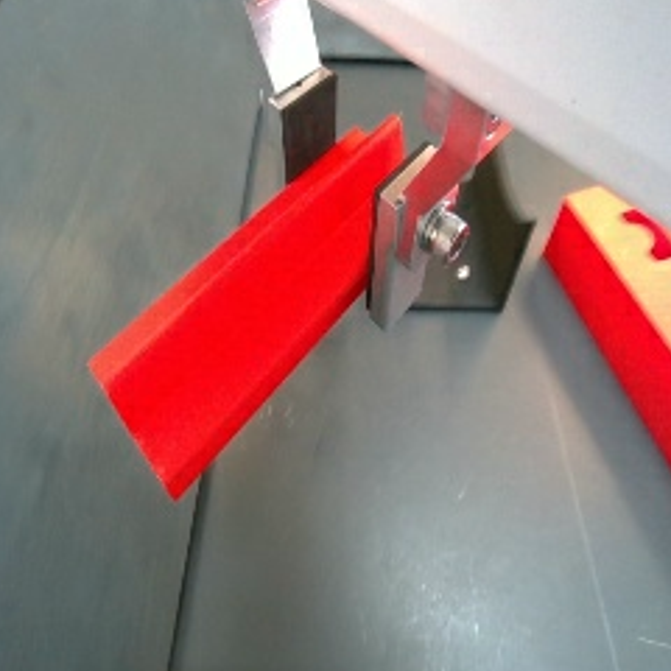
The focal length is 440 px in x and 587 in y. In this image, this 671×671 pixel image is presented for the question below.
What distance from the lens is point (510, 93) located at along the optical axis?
0.062m

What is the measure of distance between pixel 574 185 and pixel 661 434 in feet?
0.686

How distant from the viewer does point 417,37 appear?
69 millimetres

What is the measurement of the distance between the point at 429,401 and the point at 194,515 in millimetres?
173

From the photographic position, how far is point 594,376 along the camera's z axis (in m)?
0.333

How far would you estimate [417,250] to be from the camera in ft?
0.359

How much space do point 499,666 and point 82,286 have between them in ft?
0.970

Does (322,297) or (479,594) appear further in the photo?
(479,594)

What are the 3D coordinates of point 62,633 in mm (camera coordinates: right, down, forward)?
(-129, 106, 202)

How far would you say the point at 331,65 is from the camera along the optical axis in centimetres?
52.9

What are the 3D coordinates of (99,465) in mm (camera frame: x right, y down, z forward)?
(-131, 54, 238)

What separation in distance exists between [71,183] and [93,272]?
0.163 ft

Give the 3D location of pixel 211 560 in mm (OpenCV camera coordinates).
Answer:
(-77, 105, 267)

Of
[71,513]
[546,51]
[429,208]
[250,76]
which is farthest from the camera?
[250,76]

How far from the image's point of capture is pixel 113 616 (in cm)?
22.0

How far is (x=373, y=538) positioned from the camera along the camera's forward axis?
0.275 meters

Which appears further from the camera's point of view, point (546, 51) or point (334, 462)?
point (334, 462)

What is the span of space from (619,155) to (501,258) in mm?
305

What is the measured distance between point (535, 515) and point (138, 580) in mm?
243

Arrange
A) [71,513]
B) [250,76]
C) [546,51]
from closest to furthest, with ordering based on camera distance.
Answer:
[546,51]
[71,513]
[250,76]

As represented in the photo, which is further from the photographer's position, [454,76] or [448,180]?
[448,180]

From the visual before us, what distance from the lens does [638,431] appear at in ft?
1.021

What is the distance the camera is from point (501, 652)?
247 mm
